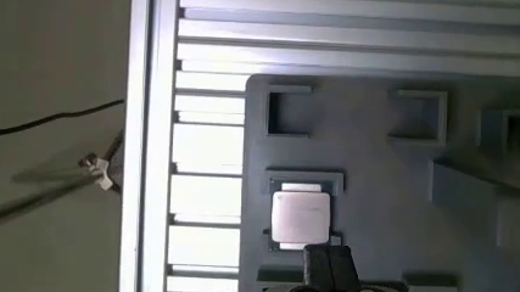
Ignore everything else; how wide is the cpu?
=> The estimated width of the cpu is 1.7 inches.
For this image, determine the depth of the cpu.
=> Relative to the camera, the cpu sits at a depth of 13.8 inches.
